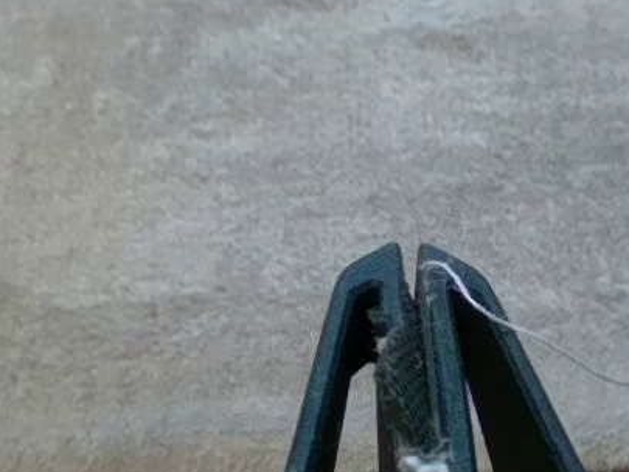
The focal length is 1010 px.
Q: From where this photo was taken, how far away is the spot at pixel (496, 261)? Tell me briefly.
A: It's 0.605 m away.
Q: Tell me the distance from the viewpoint to the spot at pixel (381, 81). Tell me briefly.
A: The depth is 0.673 m.
Q: How far does the camera sit from the spot at pixel (590, 202)? Tell me briefly.
A: Maybe 0.641 m.
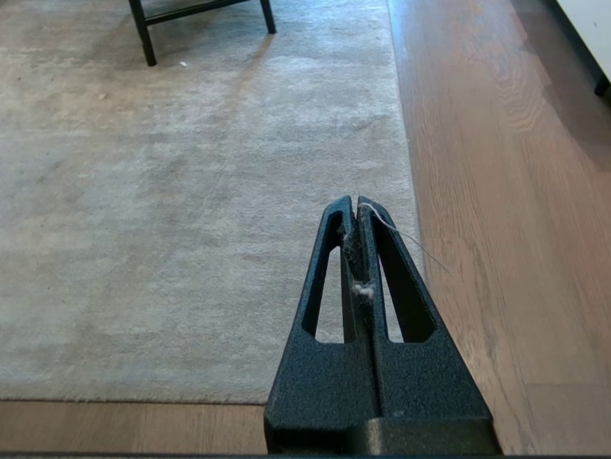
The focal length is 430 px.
Q: From where this photo was taken, how far away is the spot at pixel (53, 37)? Tell me briefly.
A: It's 1.459 m away.
Q: Tell me the distance from the viewpoint to the spot at pixel (239, 239). Tell me briefly.
A: The depth is 0.900 m.
Q: How far does the camera sit from the spot at pixel (557, 160)? Tell me briefly.
A: Maybe 0.988 m.
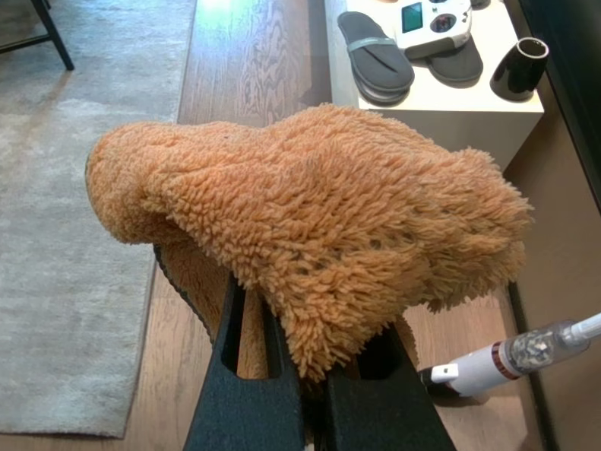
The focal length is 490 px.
Q: From where this photo was taken, how far away is the spot at pixel (52, 341)? Tell me briefly.
A: It's 1.104 m away.
Q: Tell me the distance from the viewpoint to the spot at pixel (550, 61). Tell me briefly.
A: The depth is 1.158 m.
Q: How far does the camera sit from the spot at pixel (54, 296)? Tell me briefly.
A: Maybe 1.162 m.
